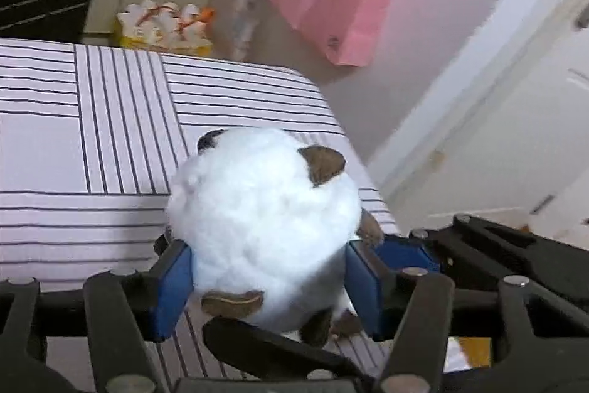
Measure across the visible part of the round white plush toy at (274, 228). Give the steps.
Real span ≈ 7.4 cm
Endpoints: (232, 128), (311, 315)
Span in the image = √((311 − 232)² + (315 − 128)²) = 203 px
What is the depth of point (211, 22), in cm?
123.2
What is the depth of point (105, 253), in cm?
23.6
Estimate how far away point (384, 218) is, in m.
0.36
